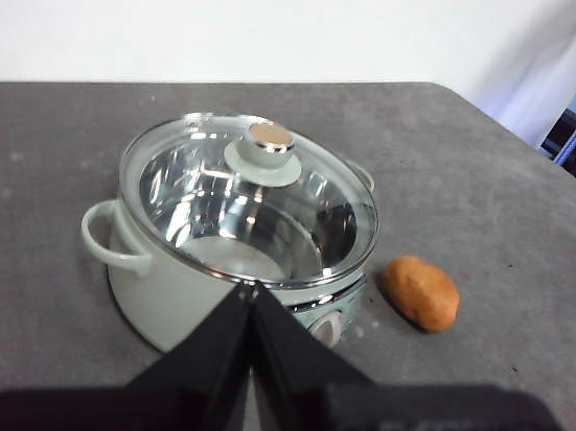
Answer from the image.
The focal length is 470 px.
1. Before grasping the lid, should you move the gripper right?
yes
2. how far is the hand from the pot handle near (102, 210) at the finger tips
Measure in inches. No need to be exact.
11 inches
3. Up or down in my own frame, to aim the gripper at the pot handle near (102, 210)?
down
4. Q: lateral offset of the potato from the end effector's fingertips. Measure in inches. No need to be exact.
right 7 inches
